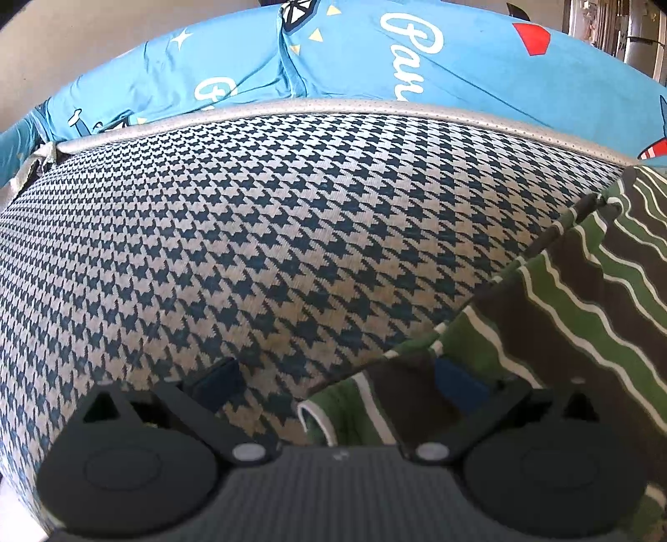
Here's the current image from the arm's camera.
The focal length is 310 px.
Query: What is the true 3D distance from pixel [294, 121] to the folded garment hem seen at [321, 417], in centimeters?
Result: 34.2
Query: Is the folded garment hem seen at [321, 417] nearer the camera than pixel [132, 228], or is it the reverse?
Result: folded garment hem seen at [321, 417]
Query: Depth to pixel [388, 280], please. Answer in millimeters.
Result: 189
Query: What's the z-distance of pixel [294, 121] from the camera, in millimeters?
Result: 341
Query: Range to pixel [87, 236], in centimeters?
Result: 24.9
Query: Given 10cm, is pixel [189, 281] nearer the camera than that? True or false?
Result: false
